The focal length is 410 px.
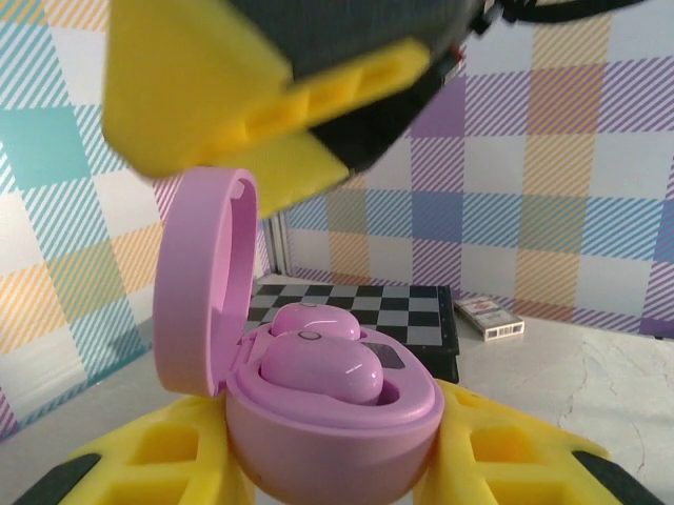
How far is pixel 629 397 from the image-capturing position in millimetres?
435

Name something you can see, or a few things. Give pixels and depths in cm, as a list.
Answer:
- purple charging case (337, 436): 5.7 cm
- hinged lid (200, 284): 5.5 cm

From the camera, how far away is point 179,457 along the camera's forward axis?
0.069 meters

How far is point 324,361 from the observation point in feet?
0.215

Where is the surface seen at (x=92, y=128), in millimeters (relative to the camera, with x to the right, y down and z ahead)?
(-313, -164, 538)

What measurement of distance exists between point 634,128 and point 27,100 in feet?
2.454

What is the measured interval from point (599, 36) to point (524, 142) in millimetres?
152

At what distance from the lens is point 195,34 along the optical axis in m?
0.061

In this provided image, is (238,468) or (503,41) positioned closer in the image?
(238,468)

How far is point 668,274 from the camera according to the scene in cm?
56.8

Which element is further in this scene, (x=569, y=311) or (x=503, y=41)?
(x=569, y=311)

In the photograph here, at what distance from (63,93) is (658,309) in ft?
2.789

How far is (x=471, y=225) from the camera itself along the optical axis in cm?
68.4

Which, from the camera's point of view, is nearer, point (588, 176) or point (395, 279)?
point (588, 176)

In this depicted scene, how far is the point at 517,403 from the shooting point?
0.442 metres

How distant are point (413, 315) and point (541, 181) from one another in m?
0.282

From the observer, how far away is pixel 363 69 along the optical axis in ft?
0.231

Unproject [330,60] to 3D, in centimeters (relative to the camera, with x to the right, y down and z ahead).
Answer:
(0.0, -2.9, 6.2)
